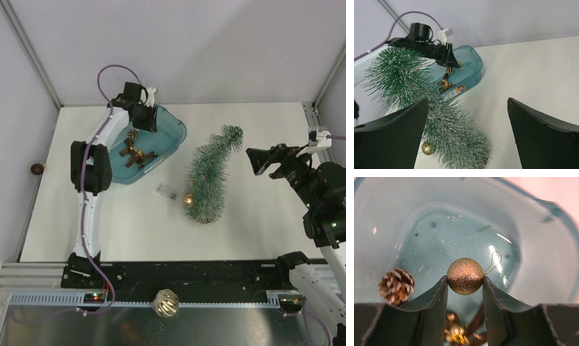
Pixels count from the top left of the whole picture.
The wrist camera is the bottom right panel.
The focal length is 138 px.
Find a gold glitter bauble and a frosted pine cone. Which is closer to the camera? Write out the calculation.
Gold glitter bauble: at (465, 274), depth ≈ 12.8 cm
Frosted pine cone: at (396, 285), depth ≈ 16.9 cm
Comparison: 12.8 < 16.9
Closer: gold glitter bauble
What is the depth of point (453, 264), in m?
0.136
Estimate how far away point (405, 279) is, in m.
0.175
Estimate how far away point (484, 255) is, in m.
0.220
